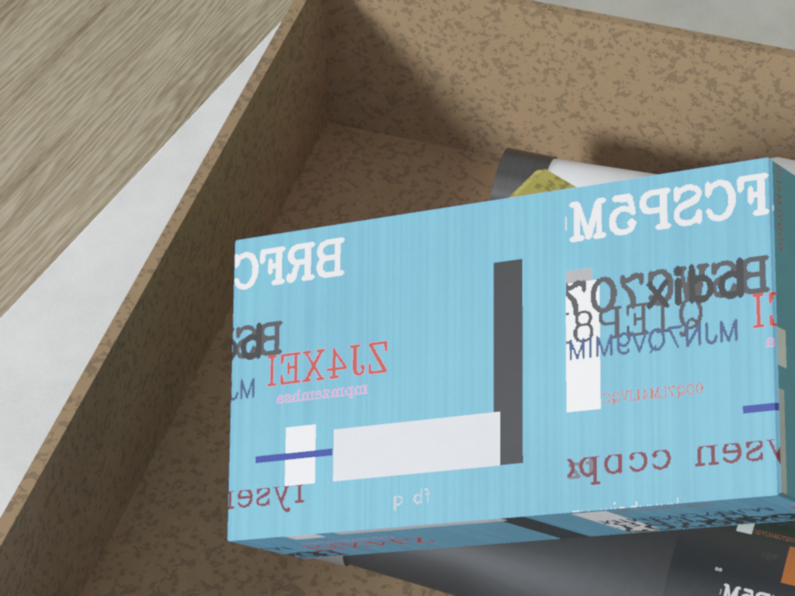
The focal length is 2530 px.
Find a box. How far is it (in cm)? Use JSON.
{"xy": [519, 369], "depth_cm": 67.4}
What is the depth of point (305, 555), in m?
0.74
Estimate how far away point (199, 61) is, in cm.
237.3
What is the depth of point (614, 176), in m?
0.87
